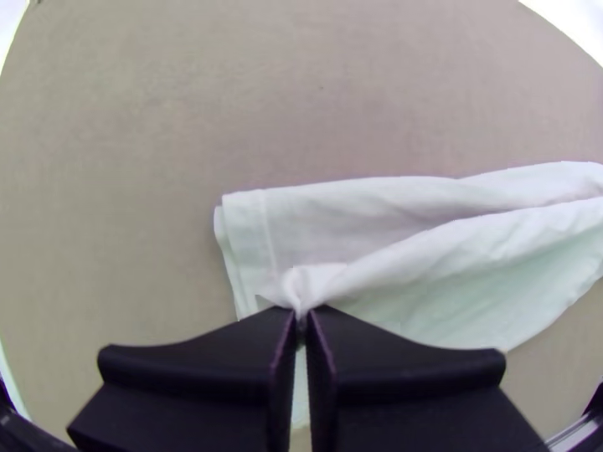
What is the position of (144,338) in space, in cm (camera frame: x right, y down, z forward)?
(-9.9, 7.1, 15.3)

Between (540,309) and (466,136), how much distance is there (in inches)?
6.65

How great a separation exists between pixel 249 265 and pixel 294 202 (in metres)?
0.04

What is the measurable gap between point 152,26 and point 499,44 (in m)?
0.31

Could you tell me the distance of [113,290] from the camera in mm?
150

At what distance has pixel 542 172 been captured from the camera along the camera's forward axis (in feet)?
0.62

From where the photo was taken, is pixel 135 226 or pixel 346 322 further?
pixel 135 226

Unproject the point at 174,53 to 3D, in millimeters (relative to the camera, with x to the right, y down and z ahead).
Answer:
(-83, -114, 152)

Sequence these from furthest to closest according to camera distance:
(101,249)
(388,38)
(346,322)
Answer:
(388,38)
(101,249)
(346,322)

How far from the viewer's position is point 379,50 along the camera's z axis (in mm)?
173

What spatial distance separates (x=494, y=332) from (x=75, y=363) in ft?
1.06

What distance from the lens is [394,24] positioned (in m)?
0.17

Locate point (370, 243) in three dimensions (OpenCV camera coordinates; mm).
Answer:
(38, 10, 157)

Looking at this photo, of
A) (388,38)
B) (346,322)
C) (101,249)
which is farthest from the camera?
(388,38)

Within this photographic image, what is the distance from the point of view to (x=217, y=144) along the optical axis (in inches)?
6.24

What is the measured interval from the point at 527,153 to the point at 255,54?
24.0 centimetres

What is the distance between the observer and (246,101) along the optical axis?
0.16m

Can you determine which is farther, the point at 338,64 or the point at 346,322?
the point at 338,64

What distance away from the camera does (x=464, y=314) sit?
17.4 centimetres

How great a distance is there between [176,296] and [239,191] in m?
0.07

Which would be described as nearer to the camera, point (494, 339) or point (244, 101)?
point (244, 101)

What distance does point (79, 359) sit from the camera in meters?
0.14

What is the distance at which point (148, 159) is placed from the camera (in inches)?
5.99
